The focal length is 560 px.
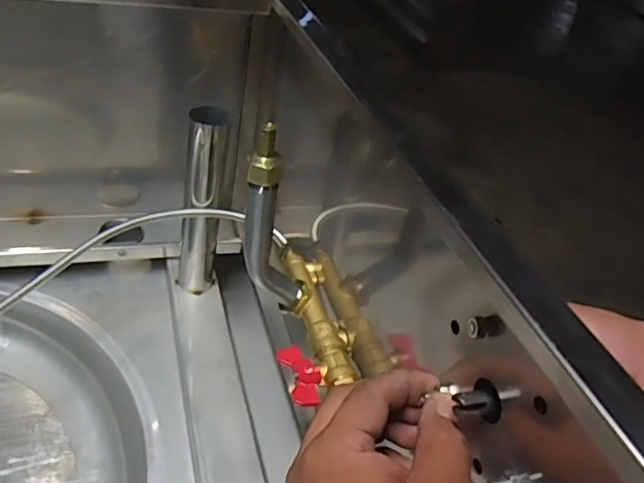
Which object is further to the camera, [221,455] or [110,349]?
[110,349]

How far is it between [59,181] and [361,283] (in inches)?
16.84

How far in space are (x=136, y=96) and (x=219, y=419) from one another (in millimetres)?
657

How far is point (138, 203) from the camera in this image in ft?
2.203

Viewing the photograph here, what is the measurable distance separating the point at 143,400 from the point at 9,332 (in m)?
0.172

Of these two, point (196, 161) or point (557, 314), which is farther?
point (196, 161)

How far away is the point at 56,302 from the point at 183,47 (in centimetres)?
40.5

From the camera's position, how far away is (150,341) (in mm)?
537

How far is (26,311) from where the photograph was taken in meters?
0.548

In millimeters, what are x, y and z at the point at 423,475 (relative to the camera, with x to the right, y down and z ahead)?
(41, 96, 232)

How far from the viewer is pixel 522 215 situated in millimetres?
2518

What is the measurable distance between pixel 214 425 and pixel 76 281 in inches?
9.31

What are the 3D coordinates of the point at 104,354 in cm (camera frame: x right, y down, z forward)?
(-21.3, 11.1, 53.0)

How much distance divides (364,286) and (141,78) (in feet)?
2.213

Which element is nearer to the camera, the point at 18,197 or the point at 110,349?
the point at 110,349

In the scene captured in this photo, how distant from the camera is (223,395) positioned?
0.485 metres

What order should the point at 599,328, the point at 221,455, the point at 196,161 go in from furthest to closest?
1. the point at 196,161
2. the point at 221,455
3. the point at 599,328

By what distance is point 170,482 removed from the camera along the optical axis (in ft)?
1.475

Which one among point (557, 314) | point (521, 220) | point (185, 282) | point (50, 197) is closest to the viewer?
point (557, 314)

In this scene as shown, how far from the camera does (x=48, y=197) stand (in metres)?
0.639

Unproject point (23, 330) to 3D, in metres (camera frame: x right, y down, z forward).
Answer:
(-0.304, 0.091, 0.547)

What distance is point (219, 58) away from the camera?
2.665 feet

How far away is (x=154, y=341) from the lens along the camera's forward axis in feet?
1.765
